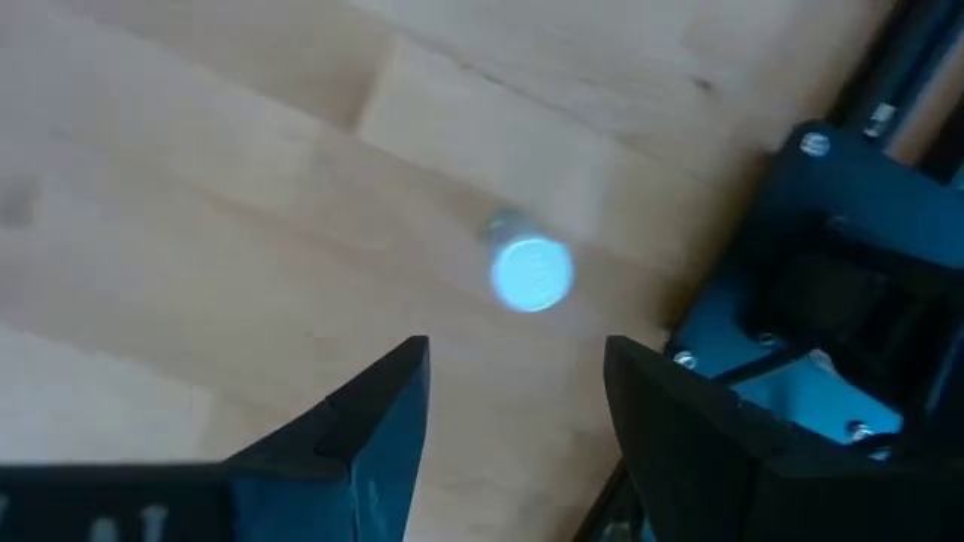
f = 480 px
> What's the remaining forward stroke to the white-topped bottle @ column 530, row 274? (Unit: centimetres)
5.3 centimetres
